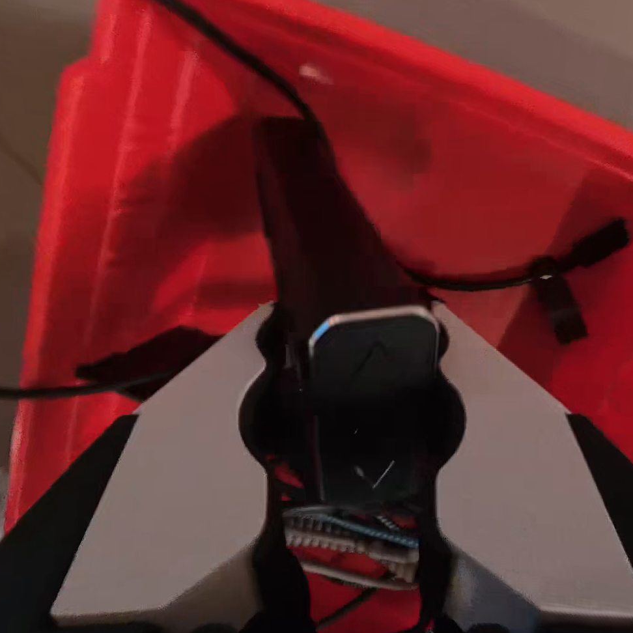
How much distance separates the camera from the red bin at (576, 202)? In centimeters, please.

22.5

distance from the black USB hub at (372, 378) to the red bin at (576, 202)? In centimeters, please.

17.5

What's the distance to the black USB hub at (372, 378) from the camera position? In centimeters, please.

9.7

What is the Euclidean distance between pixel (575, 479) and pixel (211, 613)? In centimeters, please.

5.6

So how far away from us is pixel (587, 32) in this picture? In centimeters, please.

21.0

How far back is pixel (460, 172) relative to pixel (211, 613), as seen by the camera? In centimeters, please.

16.8

